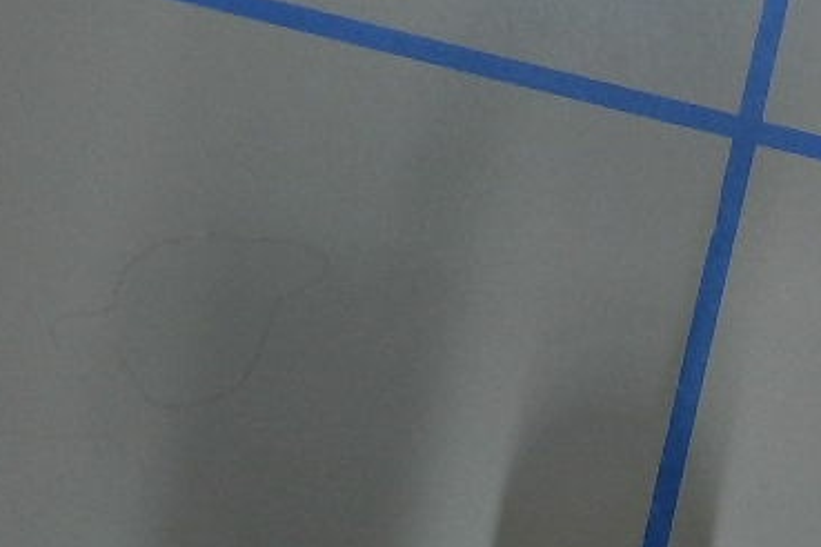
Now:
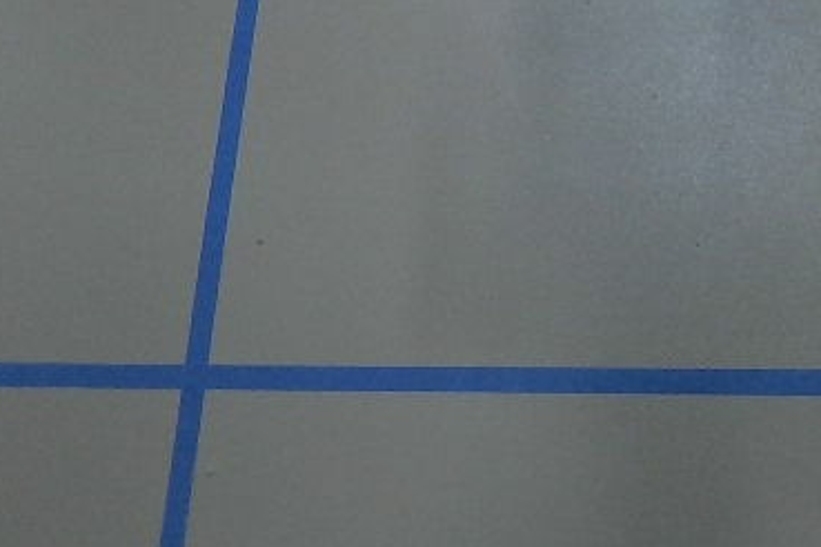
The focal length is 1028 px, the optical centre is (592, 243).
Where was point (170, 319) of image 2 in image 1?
out of view
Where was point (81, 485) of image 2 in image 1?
out of view
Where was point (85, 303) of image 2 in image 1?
out of view
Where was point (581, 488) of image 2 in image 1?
[144, 82]
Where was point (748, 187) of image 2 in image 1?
out of view
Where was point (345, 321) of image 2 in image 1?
out of view
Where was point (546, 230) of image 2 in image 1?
out of view
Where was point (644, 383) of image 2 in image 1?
[228, 3]
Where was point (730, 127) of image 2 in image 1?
out of view
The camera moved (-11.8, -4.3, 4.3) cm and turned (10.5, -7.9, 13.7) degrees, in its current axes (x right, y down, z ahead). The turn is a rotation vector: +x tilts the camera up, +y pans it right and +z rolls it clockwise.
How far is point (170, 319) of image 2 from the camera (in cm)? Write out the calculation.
Same point in image 1: out of view, so can't triangulate
Depth by eye ≈ 42.7 cm
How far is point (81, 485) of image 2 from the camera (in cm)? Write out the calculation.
Same point in image 1: out of view, so can't triangulate
Depth by eye ≈ 41.2 cm
